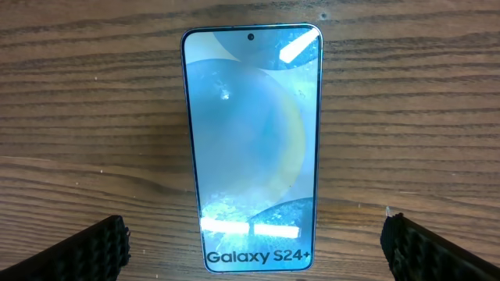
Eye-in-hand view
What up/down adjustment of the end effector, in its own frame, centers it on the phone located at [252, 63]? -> Move 5.0 centimetres up.
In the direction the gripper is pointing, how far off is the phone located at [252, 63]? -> Something like 7.0 centimetres.
